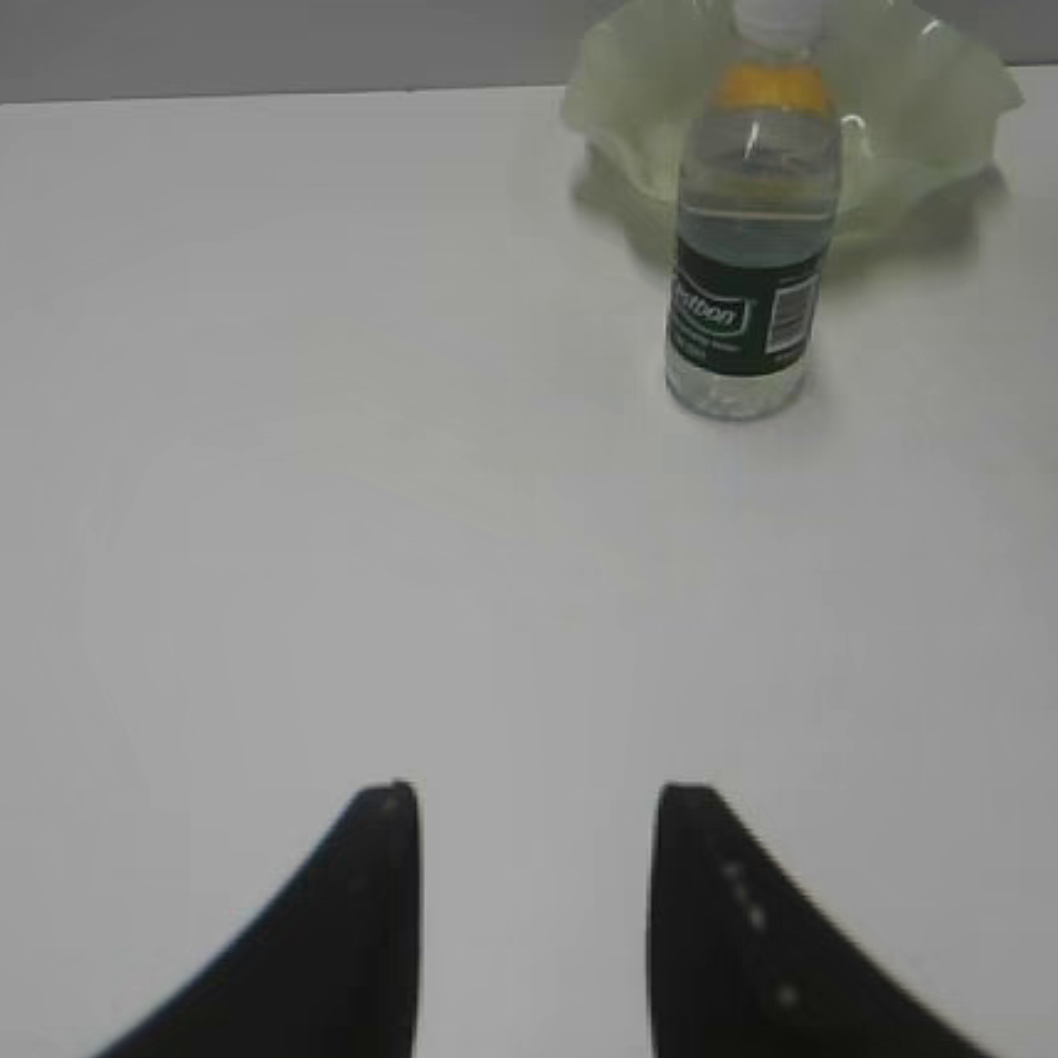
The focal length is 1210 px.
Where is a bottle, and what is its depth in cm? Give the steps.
Pixel: (760, 166)
Endpoints: (678, 202), (833, 214)
Size in the image = √((833 − 678)² + (214 − 202)²) = 155 px
True size ≈ 5.6 cm
Depth = focal length × true size / size in the image = 1210 × 5.6 / 155 = 43.7 cm
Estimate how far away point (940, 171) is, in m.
0.546
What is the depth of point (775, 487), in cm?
47.6
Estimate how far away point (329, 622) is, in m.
0.435
